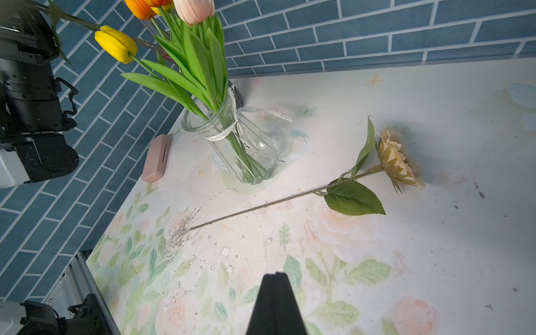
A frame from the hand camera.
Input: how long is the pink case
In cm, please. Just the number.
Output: 16.0
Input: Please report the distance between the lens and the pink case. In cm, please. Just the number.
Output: 62.5
